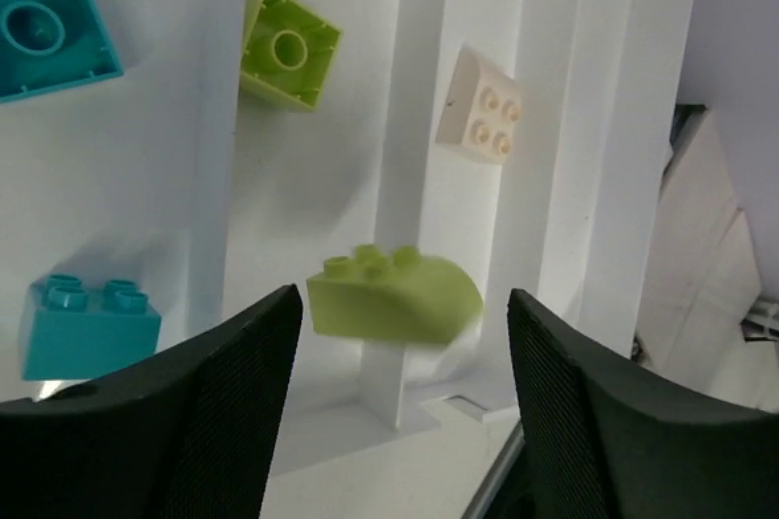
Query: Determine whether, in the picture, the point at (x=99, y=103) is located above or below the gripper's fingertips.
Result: The point at (x=99, y=103) appears above the gripper's fingertips in the picture.
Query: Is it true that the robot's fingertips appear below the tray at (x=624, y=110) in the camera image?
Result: Yes.
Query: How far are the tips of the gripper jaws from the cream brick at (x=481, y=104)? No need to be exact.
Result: approx 12 cm
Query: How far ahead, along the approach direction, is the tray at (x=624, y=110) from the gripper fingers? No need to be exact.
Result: Approximately 19 cm.
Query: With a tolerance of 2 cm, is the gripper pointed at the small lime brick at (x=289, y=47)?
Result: No.
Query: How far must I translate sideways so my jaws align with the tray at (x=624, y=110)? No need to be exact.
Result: 13 cm right, more or less.
